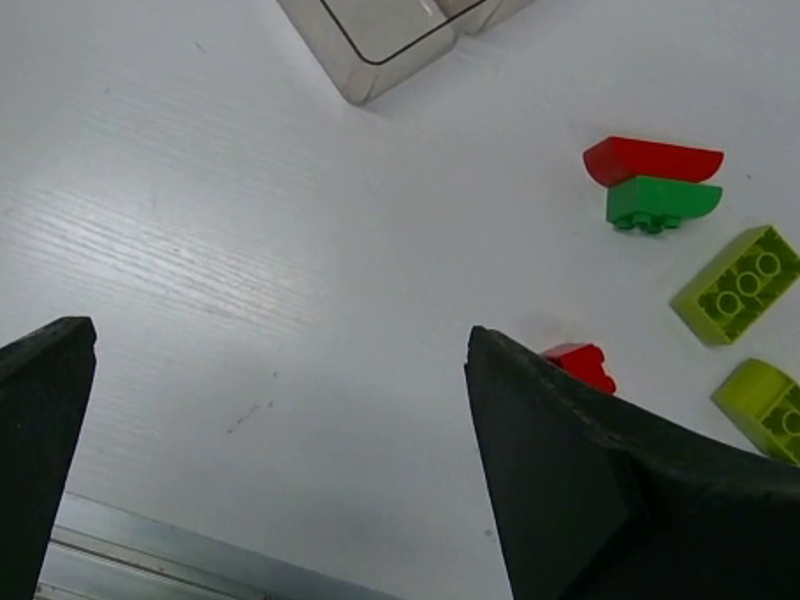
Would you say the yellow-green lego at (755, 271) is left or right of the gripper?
From what I can see, right.
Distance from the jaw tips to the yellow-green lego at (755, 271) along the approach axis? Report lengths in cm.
That'd be 15.0 centimetres.
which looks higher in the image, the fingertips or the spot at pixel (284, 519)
The fingertips are higher in the image.
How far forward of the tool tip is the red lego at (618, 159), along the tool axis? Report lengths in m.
0.188 metres from the fingertips.
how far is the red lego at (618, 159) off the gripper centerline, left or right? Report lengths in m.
For the red lego at (618, 159): 0.168 metres right.
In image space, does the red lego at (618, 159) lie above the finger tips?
Yes.
